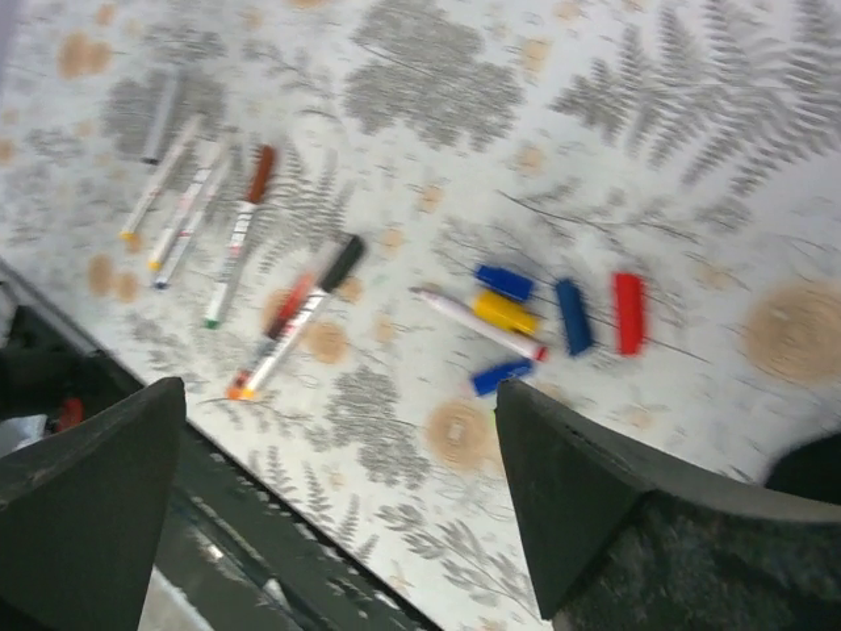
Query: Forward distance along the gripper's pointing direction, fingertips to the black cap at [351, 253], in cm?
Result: about 18 centimetres
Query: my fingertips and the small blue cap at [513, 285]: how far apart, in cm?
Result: about 19 centimetres
